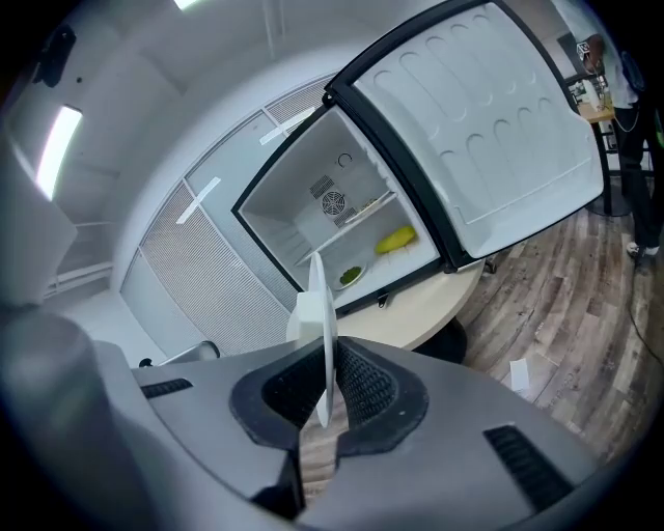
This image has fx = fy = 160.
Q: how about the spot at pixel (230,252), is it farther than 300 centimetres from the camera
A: No.
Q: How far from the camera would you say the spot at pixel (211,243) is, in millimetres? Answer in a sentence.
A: The estimated depth of the spot at pixel (211,243) from the camera is 1312 millimetres.
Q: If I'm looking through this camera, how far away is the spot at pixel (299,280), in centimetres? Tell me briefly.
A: The spot at pixel (299,280) sits 46.5 centimetres from the camera.
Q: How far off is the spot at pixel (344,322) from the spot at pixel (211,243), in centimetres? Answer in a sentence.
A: The spot at pixel (211,243) and the spot at pixel (344,322) sit about 154.8 centimetres from each other.
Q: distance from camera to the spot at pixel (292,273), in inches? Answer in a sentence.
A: The spot at pixel (292,273) has a depth from the camera of 17.9 inches.
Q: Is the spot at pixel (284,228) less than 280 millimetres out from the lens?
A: No.
